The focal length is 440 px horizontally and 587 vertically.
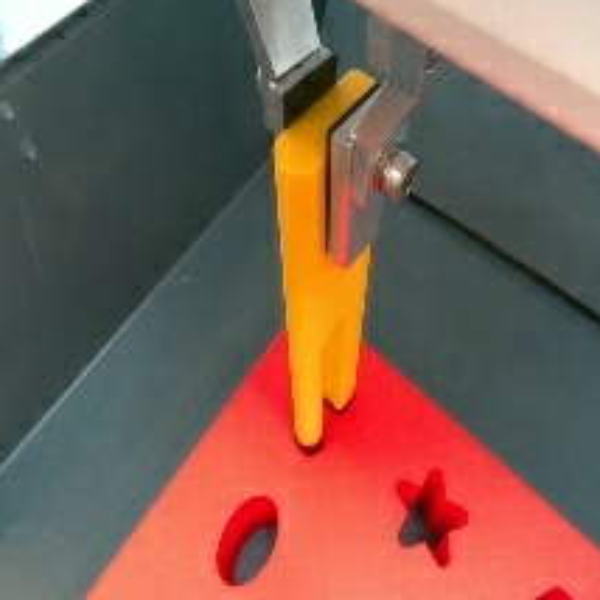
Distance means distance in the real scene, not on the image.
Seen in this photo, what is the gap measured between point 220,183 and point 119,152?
9.4 centimetres

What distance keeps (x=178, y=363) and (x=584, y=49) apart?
301mm

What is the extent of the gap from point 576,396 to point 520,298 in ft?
0.22

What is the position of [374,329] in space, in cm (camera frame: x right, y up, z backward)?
(5.6, -1.7, -33.2)

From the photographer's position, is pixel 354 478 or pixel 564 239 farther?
pixel 564 239

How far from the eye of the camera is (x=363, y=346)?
0.27 metres

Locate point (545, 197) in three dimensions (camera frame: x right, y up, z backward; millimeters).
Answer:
(186, 58, -328)

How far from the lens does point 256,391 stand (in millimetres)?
260

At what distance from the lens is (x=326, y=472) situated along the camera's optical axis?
0.778 ft

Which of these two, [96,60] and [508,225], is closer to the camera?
[96,60]

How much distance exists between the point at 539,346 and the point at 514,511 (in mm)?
130

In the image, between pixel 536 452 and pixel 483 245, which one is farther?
pixel 483 245

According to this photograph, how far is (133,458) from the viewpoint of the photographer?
29.5cm

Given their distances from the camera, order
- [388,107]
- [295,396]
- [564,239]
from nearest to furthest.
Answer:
[388,107], [295,396], [564,239]

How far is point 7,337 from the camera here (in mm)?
280

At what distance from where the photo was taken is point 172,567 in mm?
219

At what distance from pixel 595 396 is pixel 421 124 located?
20.4cm

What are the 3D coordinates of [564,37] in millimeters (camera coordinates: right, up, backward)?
(38, 29, -63)

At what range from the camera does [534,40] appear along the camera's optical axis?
0.07 m

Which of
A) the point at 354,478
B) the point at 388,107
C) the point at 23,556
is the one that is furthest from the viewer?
the point at 23,556

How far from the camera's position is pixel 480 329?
1.075 feet

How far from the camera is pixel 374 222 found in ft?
0.46

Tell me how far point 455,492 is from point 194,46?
0.946ft
